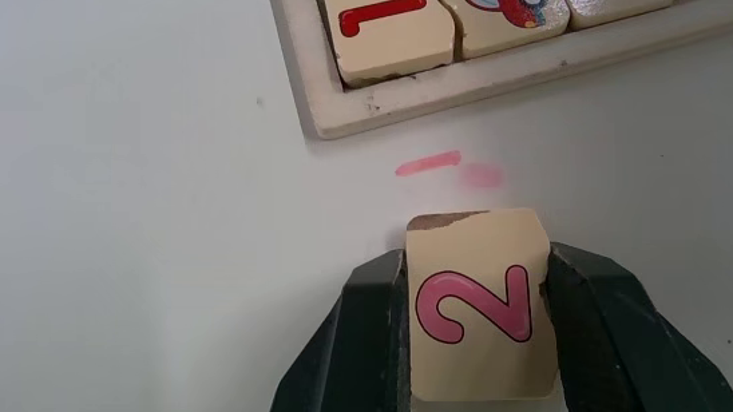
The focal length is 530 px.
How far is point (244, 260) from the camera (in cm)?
10.7
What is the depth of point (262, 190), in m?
0.113
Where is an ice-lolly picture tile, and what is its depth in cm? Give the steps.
Location: (391, 27)
Edge pixels: (330, 28), (439, 1)
Apparent size = √((439 − 330)² + (28 − 1)²) = 112 px
True size ≈ 2.7 cm
Depth = focal length × true size / apparent size = 530 × 2.7 / 112 = 12.8 cm
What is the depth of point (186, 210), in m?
0.112
